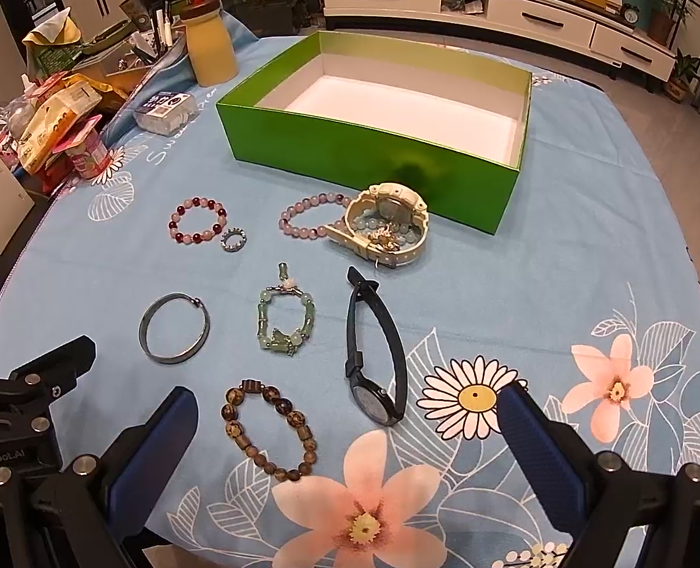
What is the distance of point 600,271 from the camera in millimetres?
262

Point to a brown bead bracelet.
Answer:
(268, 433)

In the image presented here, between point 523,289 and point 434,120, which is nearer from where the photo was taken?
point 523,289

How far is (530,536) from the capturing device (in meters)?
0.164

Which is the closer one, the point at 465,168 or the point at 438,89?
the point at 465,168

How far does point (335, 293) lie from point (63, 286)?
28.5 centimetres

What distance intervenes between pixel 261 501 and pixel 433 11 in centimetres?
197.8

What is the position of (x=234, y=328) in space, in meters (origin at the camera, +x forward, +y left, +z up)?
(0.253, 0.085, -0.033)

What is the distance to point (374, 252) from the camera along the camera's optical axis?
0.260m

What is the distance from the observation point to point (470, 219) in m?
0.283

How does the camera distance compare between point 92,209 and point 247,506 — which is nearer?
point 247,506

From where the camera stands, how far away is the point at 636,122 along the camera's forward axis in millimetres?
1155

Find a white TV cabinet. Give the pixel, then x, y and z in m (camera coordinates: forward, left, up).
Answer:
(494, 7), at (1.267, -0.719, 1.377)

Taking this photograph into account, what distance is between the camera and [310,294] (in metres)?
0.261

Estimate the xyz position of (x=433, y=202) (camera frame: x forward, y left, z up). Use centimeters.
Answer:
(28.6, -6.9, 6.8)

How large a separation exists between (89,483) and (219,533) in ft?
0.548

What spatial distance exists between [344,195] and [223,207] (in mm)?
114

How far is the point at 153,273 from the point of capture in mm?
282

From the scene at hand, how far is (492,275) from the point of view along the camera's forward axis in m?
0.265
